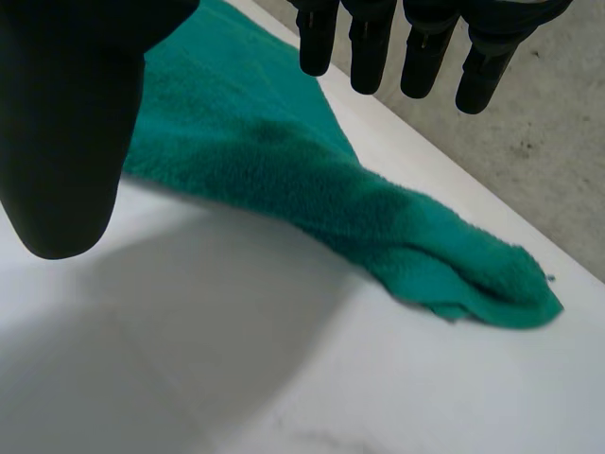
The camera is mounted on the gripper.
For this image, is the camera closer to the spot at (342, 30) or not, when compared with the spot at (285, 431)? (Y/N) N.
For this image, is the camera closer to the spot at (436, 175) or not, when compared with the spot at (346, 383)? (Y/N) N.
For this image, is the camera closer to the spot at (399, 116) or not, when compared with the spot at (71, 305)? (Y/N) N.
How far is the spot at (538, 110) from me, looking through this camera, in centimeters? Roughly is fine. 49 centimeters.
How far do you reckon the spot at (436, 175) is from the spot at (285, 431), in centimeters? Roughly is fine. 42 centimeters.
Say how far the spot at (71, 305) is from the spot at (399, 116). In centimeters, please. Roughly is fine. 56 centimeters.
